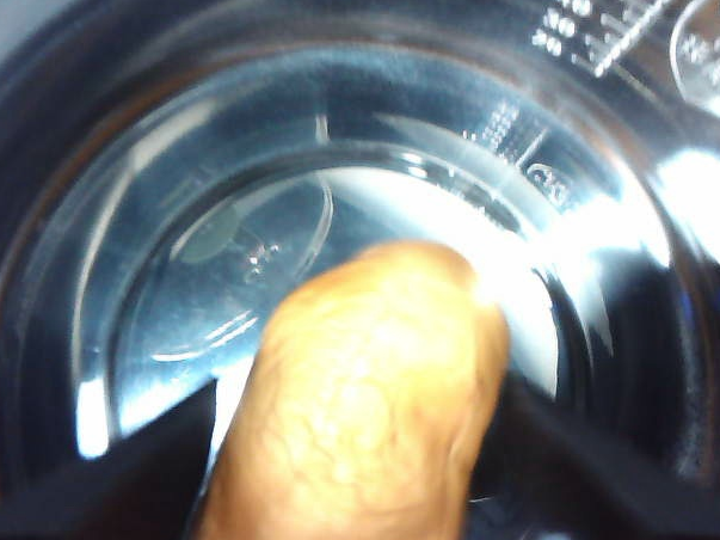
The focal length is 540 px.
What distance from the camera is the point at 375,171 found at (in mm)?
158

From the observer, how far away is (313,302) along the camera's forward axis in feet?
0.327

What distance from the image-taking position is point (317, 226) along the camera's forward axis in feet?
0.518

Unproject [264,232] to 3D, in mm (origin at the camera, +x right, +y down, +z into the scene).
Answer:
(-28, -11, 158)

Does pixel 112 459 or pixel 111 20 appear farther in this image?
pixel 111 20

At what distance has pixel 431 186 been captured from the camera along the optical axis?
15.7cm

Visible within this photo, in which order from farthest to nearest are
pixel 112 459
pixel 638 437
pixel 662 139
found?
pixel 638 437 > pixel 662 139 > pixel 112 459

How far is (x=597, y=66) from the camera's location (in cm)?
11.6

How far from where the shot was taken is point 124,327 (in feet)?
0.518

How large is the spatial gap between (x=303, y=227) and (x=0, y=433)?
0.097m

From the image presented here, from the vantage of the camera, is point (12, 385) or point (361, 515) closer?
point (361, 515)

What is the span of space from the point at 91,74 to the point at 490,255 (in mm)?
113

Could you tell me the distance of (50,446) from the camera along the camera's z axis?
15.0 cm

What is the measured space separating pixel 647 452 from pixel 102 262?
0.502 feet

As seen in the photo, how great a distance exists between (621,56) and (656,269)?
5.3 centimetres

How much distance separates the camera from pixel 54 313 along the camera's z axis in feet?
0.498

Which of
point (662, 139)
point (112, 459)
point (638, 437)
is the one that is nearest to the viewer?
point (112, 459)

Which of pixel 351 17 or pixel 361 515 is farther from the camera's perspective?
pixel 351 17

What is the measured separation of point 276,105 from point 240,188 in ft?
0.087

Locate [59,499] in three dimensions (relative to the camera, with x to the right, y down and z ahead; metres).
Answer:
(-0.041, 0.031, 0.075)

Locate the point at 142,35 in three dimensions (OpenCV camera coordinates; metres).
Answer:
(-0.050, -0.054, 0.125)

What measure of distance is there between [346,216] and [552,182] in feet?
0.189

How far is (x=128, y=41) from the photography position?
12.5 cm
